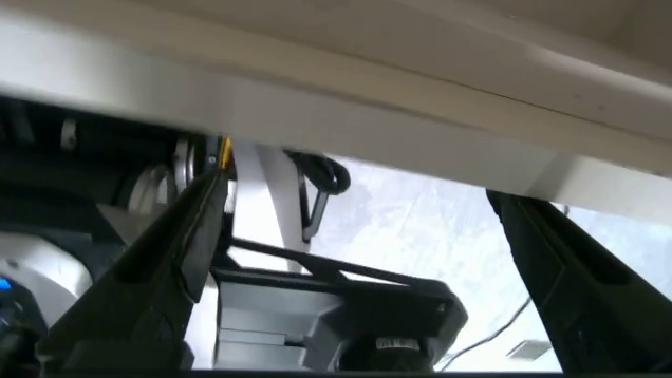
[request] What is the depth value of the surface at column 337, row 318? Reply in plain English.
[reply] The surface at column 337, row 318 has a depth from the camera of 293 mm.
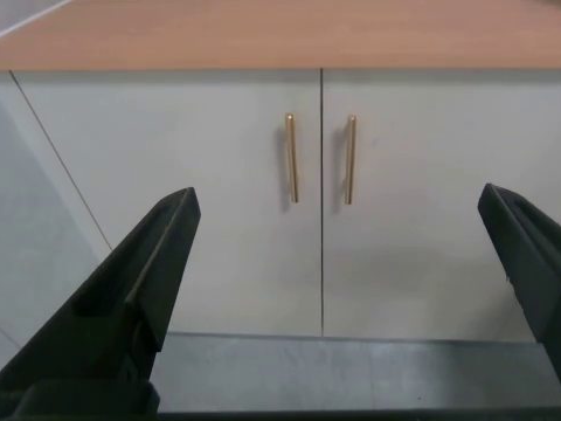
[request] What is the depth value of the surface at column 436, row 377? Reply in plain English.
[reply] The surface at column 436, row 377 has a depth from the camera of 983 mm.
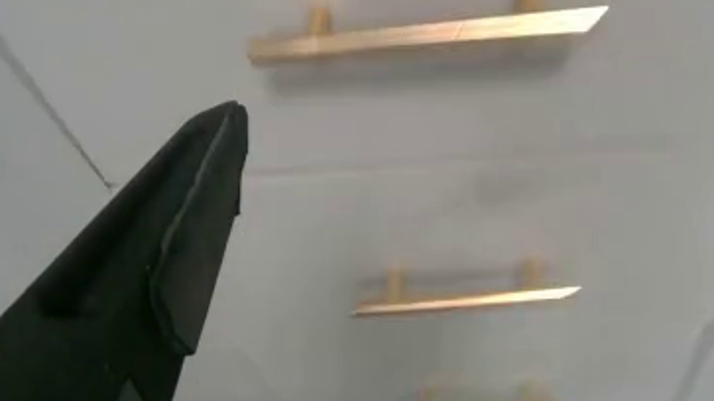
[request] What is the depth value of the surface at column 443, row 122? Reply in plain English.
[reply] The surface at column 443, row 122 has a depth from the camera of 384 mm.
